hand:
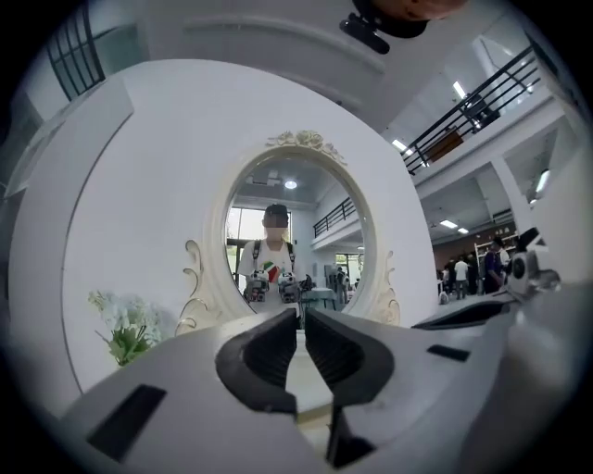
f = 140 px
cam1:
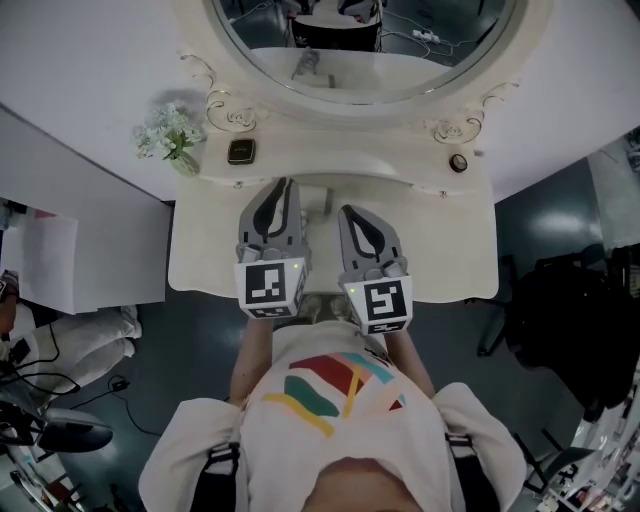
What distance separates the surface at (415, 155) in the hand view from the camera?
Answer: 86.7 inches.
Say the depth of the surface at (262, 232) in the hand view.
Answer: 14.9 inches.
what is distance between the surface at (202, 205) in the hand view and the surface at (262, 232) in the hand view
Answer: 6.8 inches.
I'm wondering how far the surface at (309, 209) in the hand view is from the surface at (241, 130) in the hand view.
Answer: 15.1 inches.
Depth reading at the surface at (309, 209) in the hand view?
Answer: 18.2 inches.
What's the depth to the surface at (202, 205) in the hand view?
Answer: 11.9 inches.
